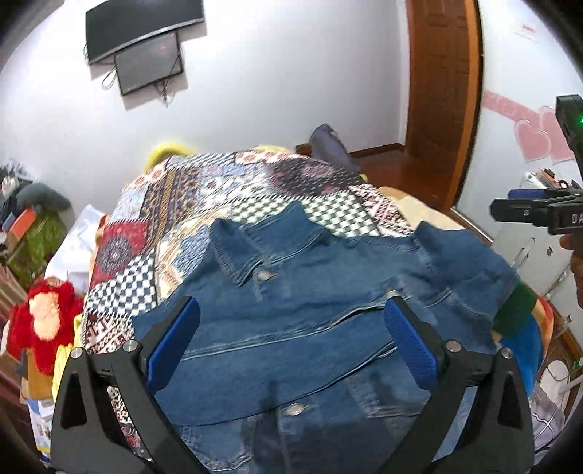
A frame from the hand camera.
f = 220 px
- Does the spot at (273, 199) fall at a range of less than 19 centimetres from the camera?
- No
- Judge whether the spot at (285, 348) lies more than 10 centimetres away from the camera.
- Yes
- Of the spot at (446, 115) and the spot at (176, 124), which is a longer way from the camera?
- The spot at (446, 115)
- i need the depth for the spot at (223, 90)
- 116.2 centimetres
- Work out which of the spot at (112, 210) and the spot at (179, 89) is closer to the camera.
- The spot at (179, 89)
